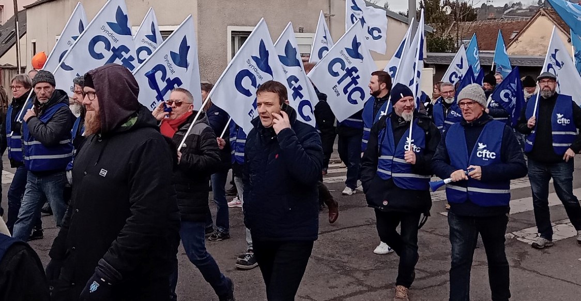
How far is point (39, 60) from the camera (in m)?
11.56
